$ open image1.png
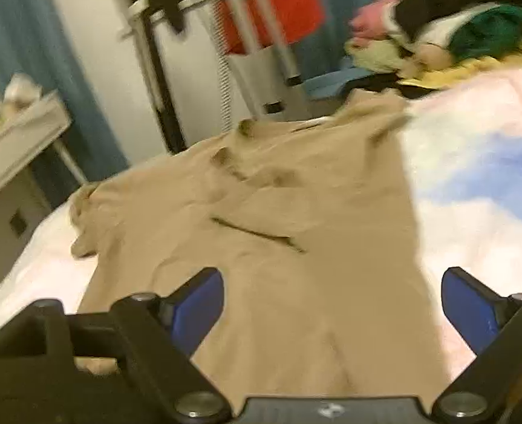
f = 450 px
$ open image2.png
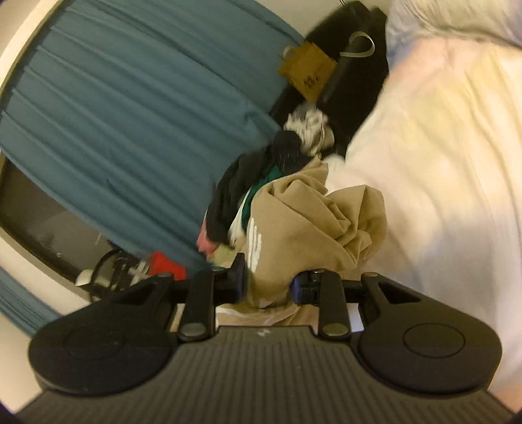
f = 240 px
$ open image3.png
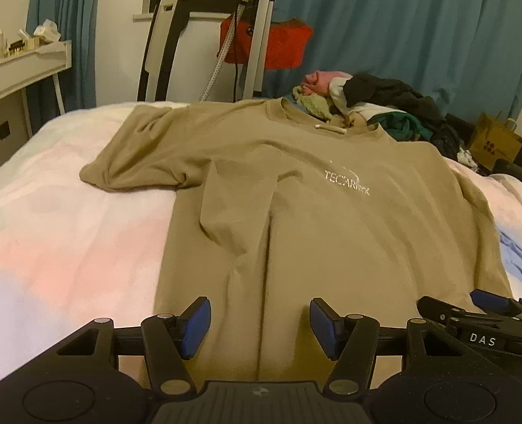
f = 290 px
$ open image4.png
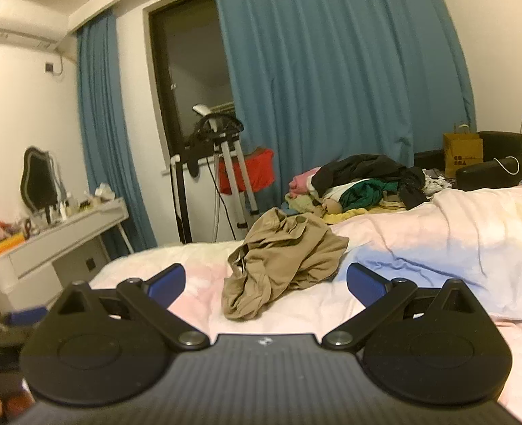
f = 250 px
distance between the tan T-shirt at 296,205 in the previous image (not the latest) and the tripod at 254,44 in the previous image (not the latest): 0.77 metres
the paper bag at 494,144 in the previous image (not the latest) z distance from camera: 1.13 metres
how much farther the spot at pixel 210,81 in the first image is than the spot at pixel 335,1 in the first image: 0.32 metres
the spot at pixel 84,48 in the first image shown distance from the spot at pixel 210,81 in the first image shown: 0.60 metres
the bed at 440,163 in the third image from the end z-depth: 0.27 metres
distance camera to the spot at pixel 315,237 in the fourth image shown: 0.47 metres
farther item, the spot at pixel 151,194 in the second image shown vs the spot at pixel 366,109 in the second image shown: The spot at pixel 151,194 in the second image shown
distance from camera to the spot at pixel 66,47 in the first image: 1.67 metres
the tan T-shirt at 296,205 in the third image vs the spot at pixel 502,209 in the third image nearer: The tan T-shirt at 296,205 in the third image
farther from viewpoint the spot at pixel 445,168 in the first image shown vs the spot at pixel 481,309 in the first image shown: The spot at pixel 445,168 in the first image shown
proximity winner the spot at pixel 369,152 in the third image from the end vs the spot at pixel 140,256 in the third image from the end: The spot at pixel 369,152 in the third image from the end
